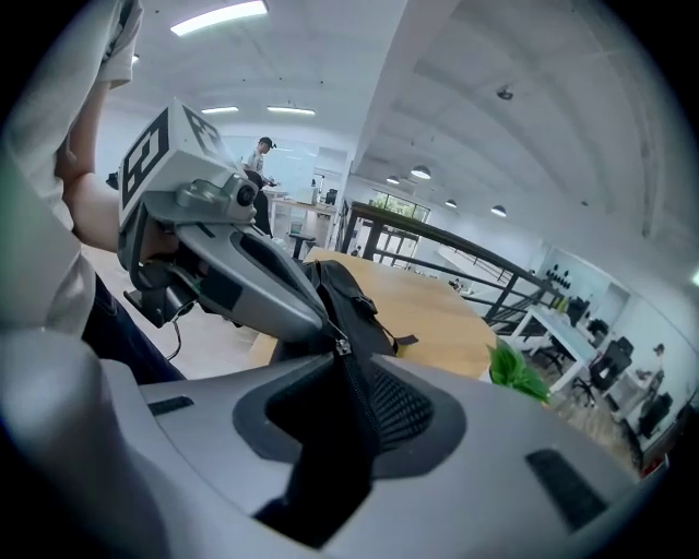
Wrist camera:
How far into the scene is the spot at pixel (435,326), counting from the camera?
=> 18.5in
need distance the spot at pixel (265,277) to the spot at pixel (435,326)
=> 20.4in
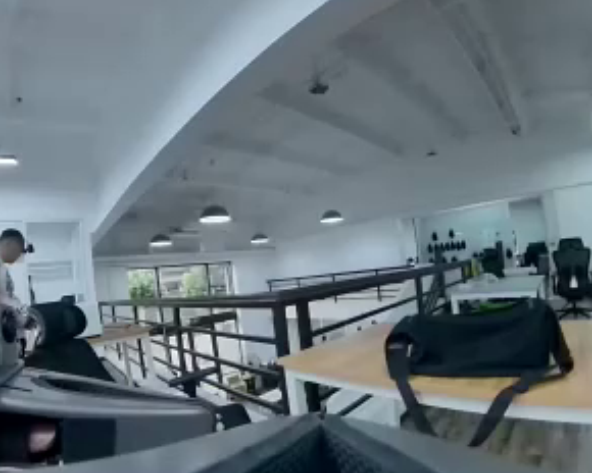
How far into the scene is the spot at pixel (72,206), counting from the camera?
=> 172.9in
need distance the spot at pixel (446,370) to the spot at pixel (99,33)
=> 136.7in
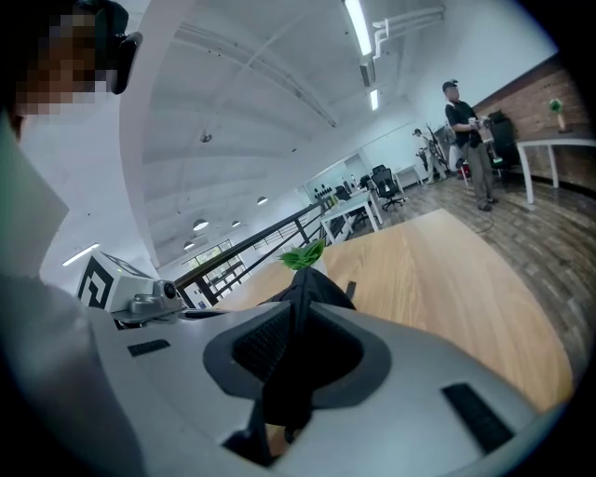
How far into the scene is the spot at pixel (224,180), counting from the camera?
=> 187.7in
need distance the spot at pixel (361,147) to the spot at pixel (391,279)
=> 225.8in
